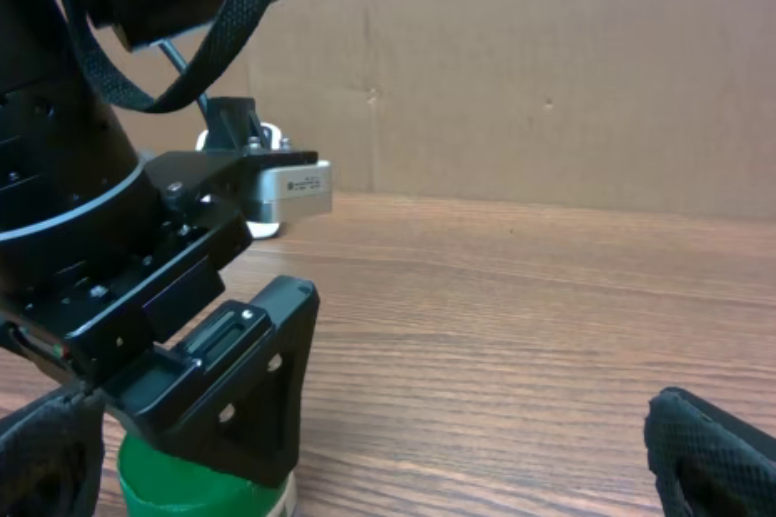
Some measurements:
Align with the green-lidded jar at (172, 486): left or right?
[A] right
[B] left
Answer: B
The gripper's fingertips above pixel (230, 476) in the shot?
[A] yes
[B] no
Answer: A
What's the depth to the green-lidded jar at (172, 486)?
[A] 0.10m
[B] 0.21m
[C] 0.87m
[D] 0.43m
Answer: B
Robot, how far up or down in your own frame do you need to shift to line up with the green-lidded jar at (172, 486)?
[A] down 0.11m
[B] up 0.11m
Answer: A
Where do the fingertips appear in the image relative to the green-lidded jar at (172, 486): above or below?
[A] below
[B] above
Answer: B
